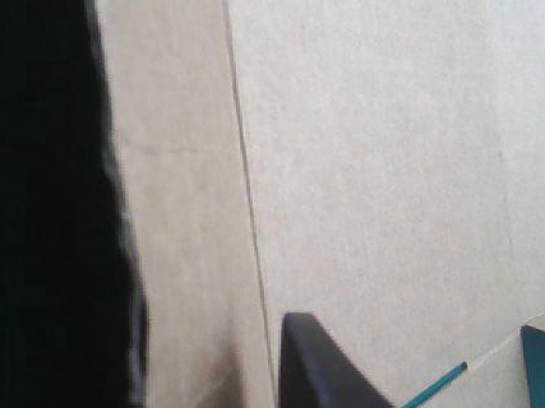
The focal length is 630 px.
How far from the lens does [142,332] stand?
8.1 centimetres

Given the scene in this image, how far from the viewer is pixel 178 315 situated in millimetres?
92

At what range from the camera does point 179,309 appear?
0.304 ft

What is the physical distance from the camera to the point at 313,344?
10.2 centimetres
